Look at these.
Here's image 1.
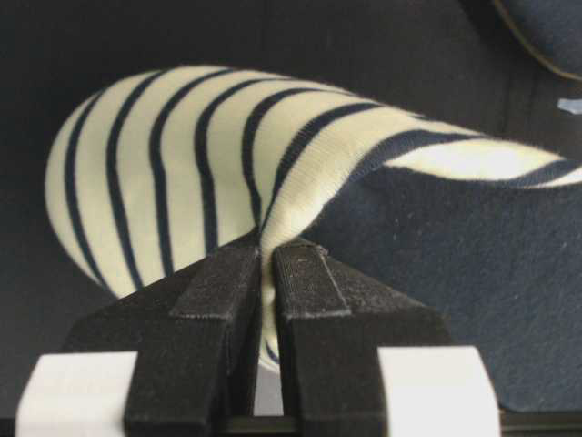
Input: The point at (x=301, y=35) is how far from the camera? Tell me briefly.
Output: About 21.3 centimeters.
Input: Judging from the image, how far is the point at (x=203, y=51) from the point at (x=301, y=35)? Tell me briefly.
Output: About 3.7 centimeters, straight-line.
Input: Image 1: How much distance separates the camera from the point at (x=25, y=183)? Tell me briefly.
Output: Close to 22.2 centimeters.
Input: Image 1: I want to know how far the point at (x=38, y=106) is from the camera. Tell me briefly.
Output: Roughly 21.7 centimeters from the viewpoint.
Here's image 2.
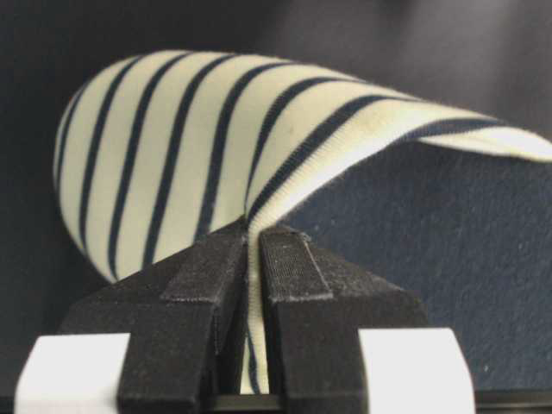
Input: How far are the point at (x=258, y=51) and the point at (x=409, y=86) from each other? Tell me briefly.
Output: Approximately 6.2 centimeters.
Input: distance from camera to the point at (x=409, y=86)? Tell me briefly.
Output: Somewhere near 22.0 centimeters.
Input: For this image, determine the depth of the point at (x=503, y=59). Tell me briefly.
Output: Around 22.0 centimeters.
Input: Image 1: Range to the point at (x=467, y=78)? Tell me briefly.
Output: About 21.7 centimeters from the camera.
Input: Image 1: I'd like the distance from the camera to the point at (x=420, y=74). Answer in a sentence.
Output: It's about 21.6 centimeters away.
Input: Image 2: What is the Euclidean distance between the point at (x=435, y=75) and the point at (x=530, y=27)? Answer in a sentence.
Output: I get 4.3 centimeters.
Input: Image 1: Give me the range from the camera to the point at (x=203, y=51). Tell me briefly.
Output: Roughly 21.3 centimeters.
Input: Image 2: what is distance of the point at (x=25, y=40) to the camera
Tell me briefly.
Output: Looks like 22.1 centimeters.
